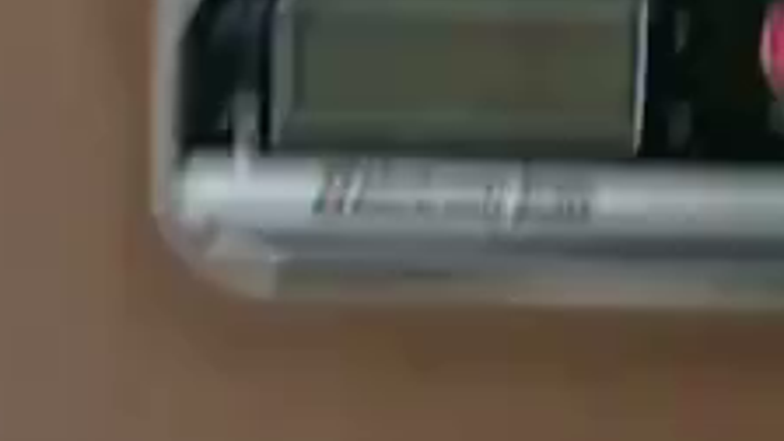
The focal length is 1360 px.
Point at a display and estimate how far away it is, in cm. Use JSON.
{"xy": [390, 64], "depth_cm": 20.3}
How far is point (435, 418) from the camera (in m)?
0.228
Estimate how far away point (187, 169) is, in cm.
20.3
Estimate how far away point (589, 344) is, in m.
0.228
